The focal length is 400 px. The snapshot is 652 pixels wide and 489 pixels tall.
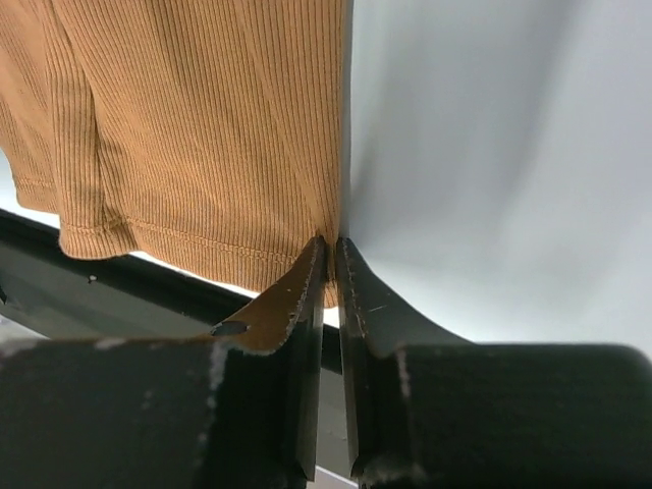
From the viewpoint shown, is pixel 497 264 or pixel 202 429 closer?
pixel 202 429

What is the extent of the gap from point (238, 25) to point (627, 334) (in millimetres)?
140

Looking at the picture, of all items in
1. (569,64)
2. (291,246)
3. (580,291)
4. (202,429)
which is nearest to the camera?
(202,429)

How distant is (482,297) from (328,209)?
2.23 inches

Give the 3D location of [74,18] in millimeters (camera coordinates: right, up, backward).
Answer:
(-82, 73, -126)

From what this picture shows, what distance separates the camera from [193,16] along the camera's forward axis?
4.48 inches

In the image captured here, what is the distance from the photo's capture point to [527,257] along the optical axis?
4.43 inches

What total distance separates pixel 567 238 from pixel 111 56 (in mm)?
149

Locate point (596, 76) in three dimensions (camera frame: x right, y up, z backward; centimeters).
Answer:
(5.7, 3.7, -8.5)

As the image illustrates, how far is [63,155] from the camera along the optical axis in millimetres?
158

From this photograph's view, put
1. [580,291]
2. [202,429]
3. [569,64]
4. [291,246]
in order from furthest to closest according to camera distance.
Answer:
[291,246] > [580,291] > [569,64] > [202,429]

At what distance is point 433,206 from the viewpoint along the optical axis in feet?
0.386

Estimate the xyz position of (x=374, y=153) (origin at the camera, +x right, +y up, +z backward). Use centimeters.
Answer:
(1.3, 2.7, -11.6)

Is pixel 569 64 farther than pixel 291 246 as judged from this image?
No

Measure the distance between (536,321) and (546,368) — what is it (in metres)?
0.105

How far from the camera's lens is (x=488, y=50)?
9.1cm

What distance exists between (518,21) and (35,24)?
15.7cm

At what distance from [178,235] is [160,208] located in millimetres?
13

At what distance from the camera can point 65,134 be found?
154 millimetres

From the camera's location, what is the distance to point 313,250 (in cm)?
12.7

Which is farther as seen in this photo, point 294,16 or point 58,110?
point 58,110

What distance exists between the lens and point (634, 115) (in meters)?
0.086

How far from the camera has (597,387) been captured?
0.095 ft
